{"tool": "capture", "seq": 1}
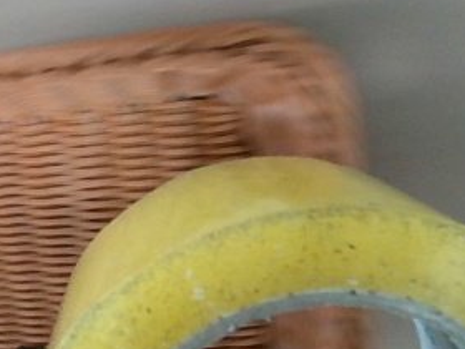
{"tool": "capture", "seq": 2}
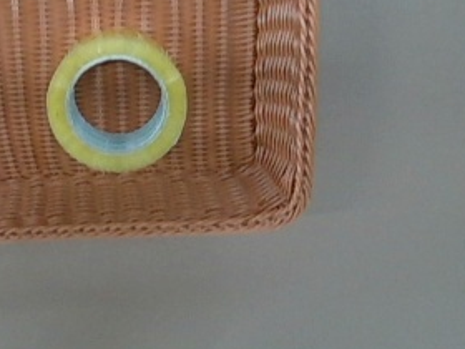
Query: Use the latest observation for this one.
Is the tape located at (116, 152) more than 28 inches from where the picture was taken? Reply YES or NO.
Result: NO
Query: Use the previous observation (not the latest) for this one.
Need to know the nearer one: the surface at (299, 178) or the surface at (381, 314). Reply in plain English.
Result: It's the surface at (299, 178).
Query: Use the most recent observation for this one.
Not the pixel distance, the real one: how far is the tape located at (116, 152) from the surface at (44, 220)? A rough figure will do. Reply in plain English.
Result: Around 3 inches, point to point.
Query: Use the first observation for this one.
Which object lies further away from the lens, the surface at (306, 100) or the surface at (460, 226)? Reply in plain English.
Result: Looks like the surface at (306, 100).
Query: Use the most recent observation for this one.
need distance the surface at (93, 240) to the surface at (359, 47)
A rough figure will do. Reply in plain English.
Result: About 12 inches apart.
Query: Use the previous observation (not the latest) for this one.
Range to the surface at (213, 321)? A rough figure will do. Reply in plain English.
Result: That's 4 inches.
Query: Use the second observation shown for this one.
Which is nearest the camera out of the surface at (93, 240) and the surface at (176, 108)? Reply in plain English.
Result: The surface at (176, 108).
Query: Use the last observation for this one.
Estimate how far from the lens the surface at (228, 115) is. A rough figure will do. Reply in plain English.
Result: Estimated at 23 inches.
